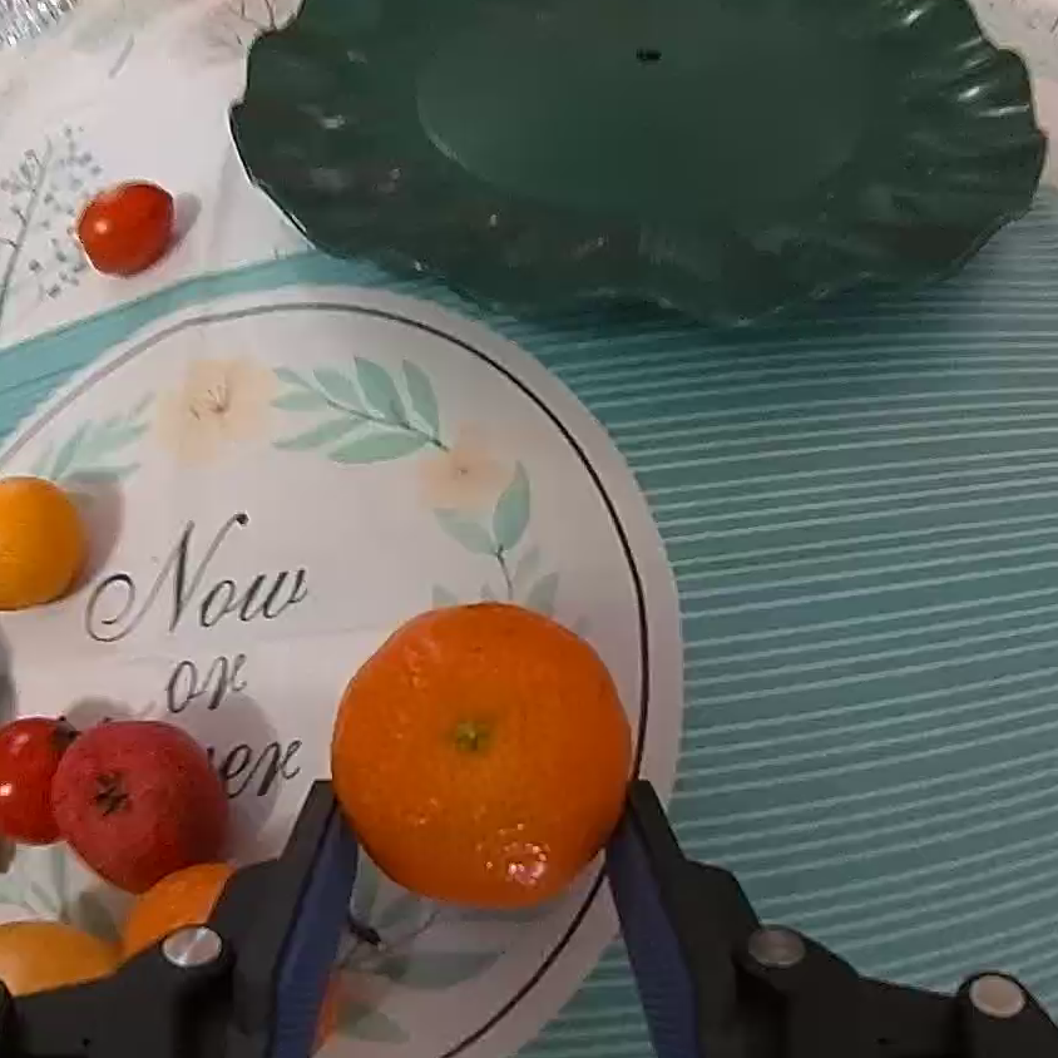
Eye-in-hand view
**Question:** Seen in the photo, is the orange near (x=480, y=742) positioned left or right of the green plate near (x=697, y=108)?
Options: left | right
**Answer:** left

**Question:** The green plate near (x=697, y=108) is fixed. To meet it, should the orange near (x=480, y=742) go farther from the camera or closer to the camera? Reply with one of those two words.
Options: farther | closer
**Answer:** farther

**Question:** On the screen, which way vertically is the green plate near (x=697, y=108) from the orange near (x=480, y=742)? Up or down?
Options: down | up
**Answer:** up

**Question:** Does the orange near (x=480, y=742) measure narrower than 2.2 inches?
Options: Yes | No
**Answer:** Yes

